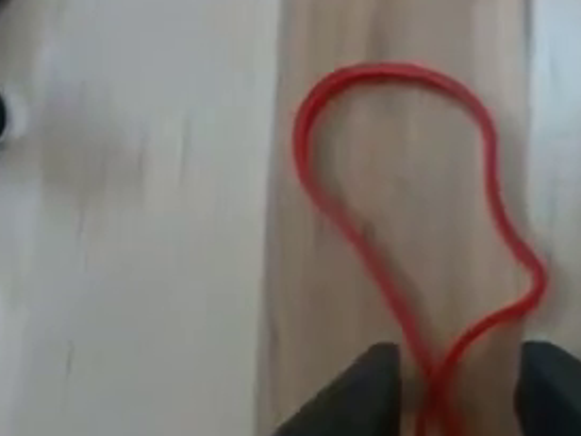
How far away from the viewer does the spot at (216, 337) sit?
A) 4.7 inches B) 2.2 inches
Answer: A
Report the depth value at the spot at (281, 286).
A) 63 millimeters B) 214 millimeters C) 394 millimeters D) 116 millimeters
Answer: D
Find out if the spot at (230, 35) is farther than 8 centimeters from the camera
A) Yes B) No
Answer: A
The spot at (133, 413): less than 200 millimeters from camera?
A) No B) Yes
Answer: B
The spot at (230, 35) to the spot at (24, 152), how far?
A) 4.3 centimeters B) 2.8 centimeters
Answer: A
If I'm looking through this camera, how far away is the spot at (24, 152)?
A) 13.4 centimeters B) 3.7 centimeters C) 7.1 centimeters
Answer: A
